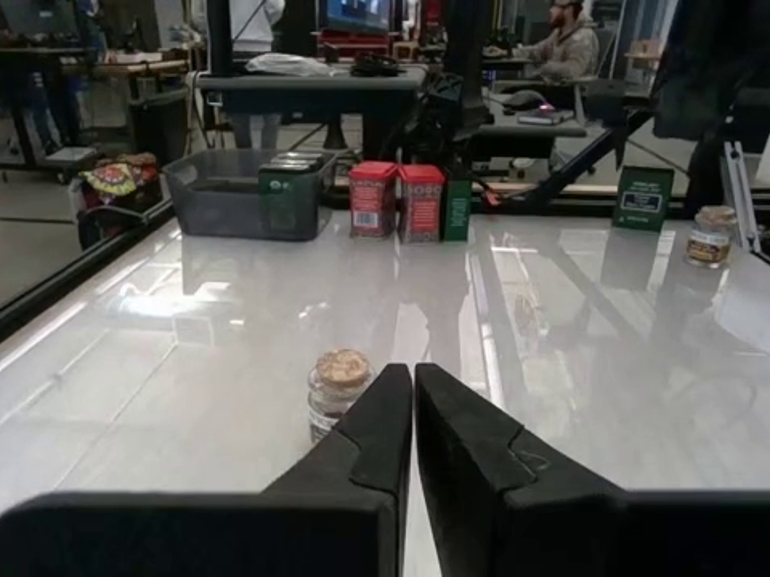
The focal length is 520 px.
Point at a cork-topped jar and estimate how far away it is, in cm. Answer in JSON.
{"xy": [340, 374], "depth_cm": 28.1}
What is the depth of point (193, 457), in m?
0.312
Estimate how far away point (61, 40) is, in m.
3.547
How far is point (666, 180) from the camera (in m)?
0.622
